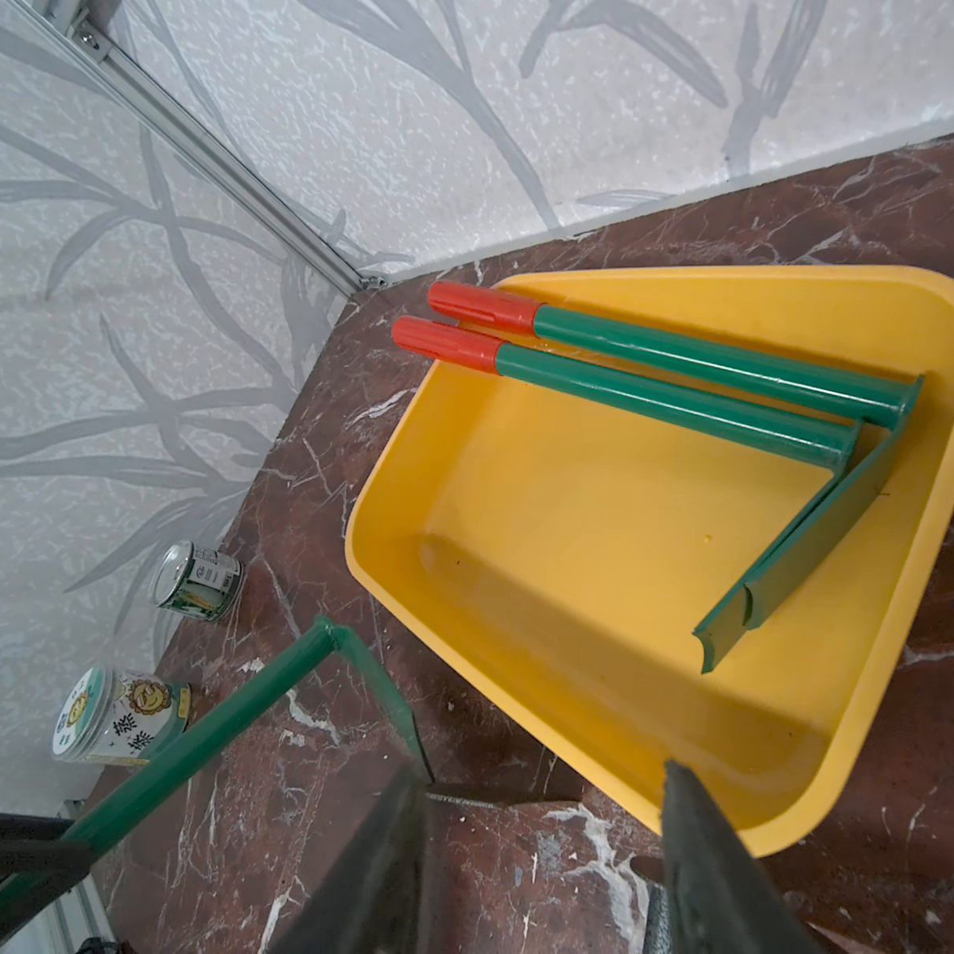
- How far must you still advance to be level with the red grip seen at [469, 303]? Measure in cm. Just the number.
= 35.8
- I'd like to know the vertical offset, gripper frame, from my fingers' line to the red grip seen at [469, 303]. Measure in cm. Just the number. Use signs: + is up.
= 1.8
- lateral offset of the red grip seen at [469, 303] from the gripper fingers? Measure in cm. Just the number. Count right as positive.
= -5.7
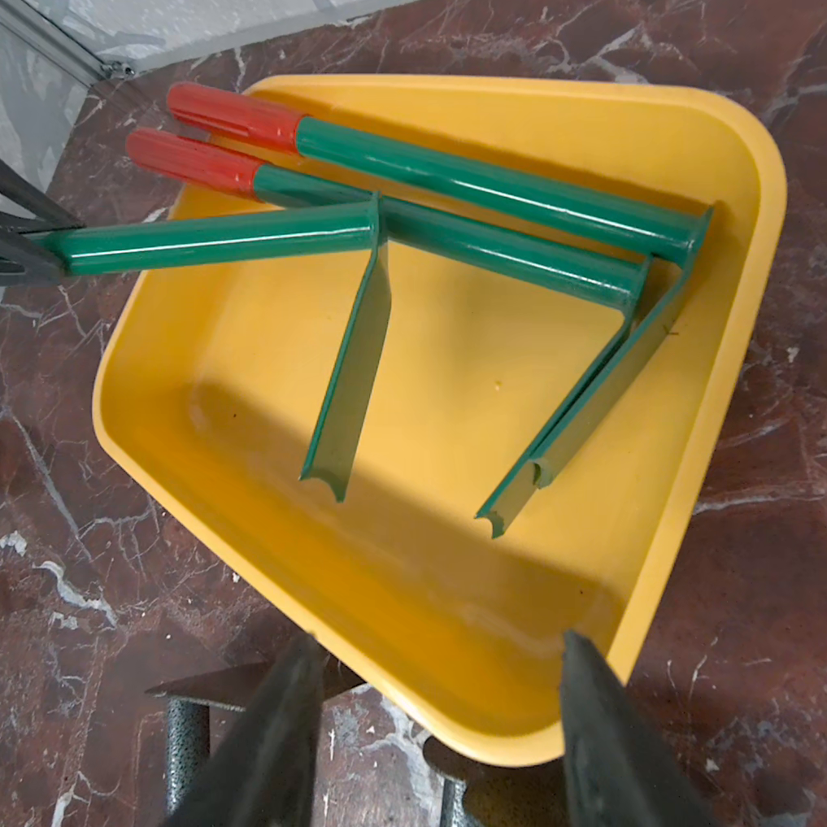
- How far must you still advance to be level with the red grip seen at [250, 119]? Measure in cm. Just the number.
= 29.6
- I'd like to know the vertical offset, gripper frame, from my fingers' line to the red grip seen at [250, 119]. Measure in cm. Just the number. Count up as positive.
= 5.3
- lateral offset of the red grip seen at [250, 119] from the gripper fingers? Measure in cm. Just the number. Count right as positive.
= -11.7
